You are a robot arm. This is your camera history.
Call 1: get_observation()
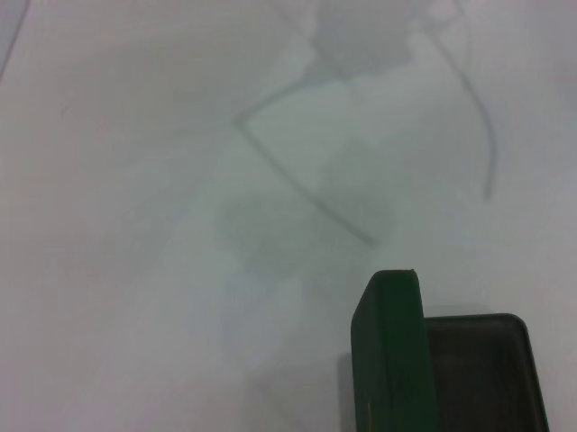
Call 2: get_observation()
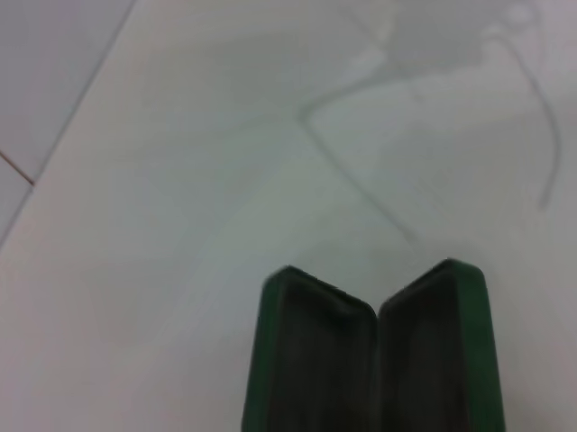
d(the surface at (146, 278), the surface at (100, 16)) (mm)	299
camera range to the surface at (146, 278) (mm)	367
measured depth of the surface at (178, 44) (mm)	527
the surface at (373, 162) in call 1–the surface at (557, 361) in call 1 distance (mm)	155
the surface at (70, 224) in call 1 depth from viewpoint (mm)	396
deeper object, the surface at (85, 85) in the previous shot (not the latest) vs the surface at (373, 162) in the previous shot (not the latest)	surface at (85, 85) in the previous shot (not the latest)
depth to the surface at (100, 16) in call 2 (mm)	532
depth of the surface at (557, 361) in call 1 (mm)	271
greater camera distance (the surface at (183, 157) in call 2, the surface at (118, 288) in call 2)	surface at (183, 157) in call 2
